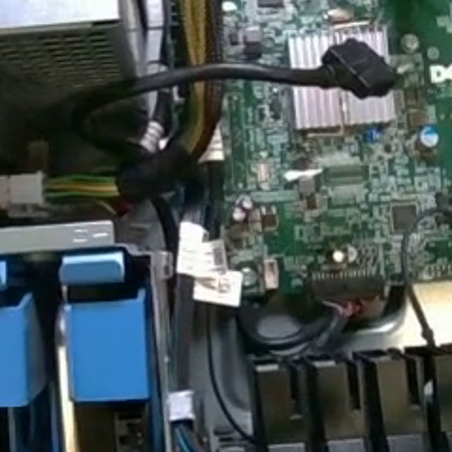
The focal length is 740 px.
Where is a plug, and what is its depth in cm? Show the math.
Position in the image: (353, 63)
Opposite edges: (334, 47), (382, 94)
Span in pixels = sqrt((382 - 334)^2 + (94 - 47)^2) = 67 px
Physical span: about 2.4 cm
Distance from the camera = focal length * physical span / span in pixels = 740 * 2.4 / 67 = 26.5 cm
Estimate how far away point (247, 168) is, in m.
0.334
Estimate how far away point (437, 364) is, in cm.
25.5
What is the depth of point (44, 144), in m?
0.330
